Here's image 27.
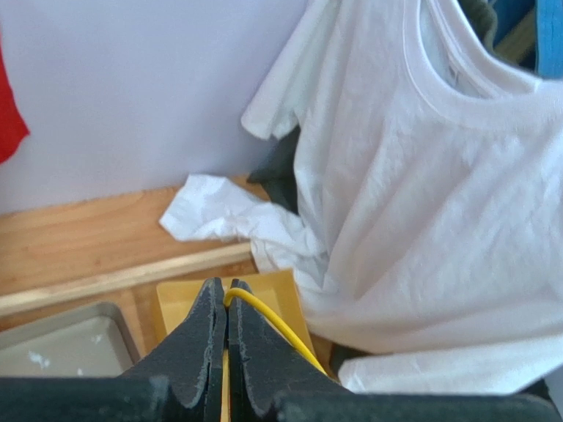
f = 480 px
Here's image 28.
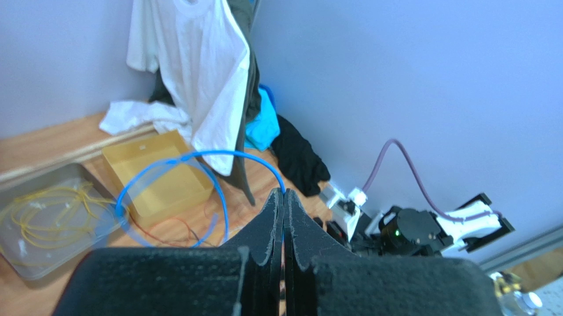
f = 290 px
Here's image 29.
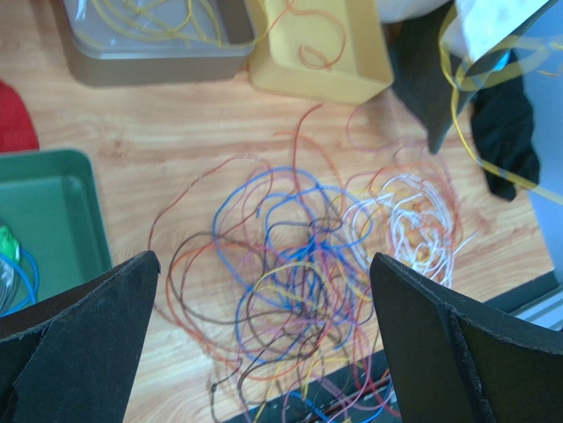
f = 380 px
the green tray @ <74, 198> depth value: 33 cm
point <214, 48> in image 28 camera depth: 48 cm
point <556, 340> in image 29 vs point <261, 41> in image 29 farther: point <261, 41> in image 29
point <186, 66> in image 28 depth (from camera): 60 cm
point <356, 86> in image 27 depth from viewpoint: 50 cm
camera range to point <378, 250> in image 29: 50 cm
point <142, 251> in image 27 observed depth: 63 cm
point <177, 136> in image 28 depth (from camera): 76 cm
